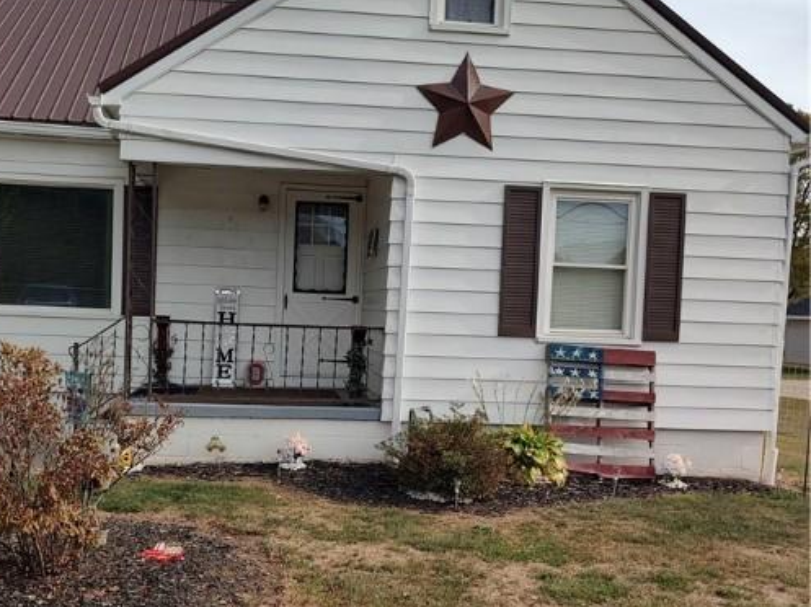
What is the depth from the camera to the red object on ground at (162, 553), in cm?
484.4
